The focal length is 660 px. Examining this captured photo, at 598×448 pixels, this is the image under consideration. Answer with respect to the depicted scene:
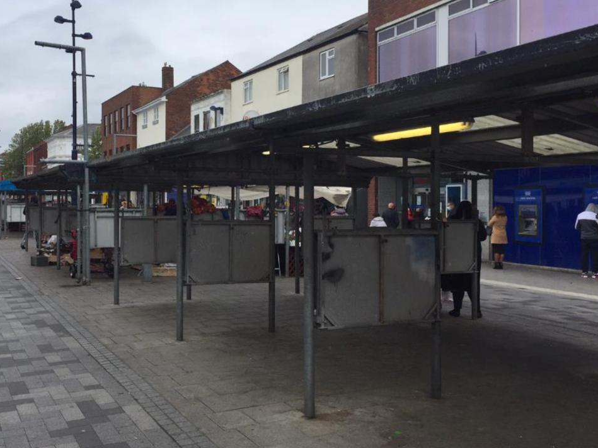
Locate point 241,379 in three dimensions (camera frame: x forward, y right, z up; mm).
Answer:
(6483, -569, -1525)

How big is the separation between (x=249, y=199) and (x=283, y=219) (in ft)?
17.8

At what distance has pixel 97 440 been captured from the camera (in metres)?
4.84

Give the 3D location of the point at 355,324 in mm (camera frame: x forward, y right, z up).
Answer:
(5425, 467, -827)

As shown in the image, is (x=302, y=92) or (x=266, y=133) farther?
(x=302, y=92)

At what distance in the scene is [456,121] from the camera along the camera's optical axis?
587 cm

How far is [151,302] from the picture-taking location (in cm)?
1170

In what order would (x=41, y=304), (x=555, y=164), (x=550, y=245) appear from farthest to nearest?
(x=550, y=245) → (x=41, y=304) → (x=555, y=164)

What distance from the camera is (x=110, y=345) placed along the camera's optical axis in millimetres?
8070

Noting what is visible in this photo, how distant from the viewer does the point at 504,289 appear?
13.8 m

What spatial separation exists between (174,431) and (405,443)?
1736mm

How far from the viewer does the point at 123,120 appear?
61354 millimetres

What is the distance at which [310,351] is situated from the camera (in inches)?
213

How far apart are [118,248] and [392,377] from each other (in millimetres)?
6618

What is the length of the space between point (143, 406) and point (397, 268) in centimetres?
246

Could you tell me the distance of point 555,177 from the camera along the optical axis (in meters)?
16.7

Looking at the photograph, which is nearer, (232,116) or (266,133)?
(266,133)

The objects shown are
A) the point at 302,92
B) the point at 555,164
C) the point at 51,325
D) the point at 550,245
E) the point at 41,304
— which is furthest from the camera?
the point at 302,92

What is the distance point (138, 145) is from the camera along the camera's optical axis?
191 feet

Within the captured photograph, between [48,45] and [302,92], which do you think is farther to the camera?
[302,92]

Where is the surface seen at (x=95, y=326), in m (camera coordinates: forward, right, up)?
(9.33, -2.87, -1.45)

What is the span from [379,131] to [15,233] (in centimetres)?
3470

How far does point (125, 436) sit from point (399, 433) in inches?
80.3
